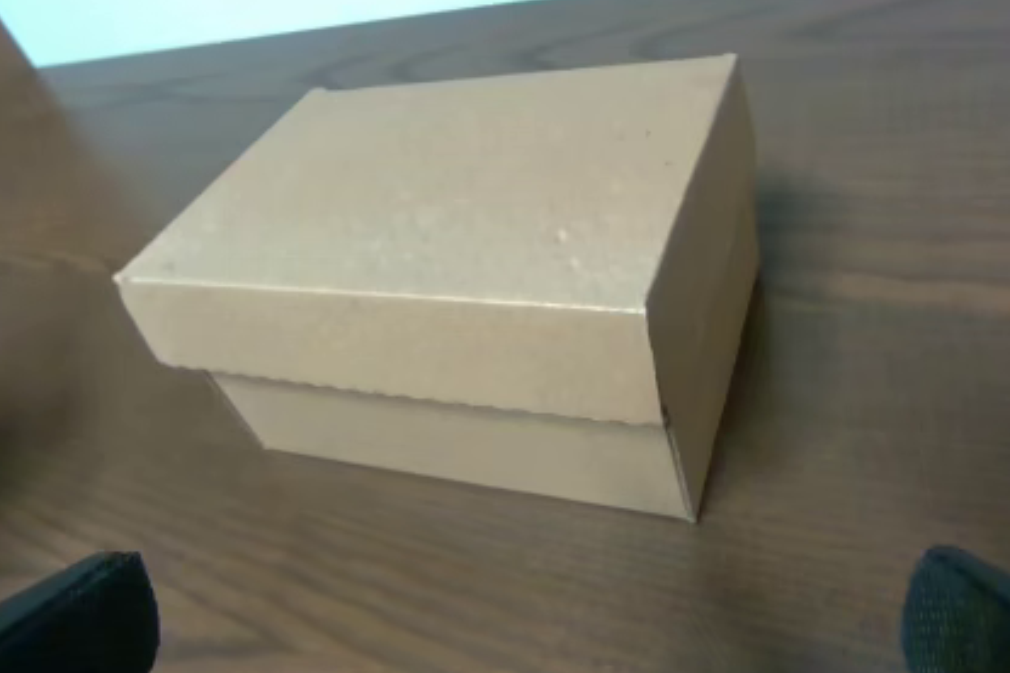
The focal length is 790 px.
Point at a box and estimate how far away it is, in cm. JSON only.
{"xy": [447, 280], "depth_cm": 22.3}
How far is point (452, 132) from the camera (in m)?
0.29
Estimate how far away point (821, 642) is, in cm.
22.3
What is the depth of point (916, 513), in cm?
24.2
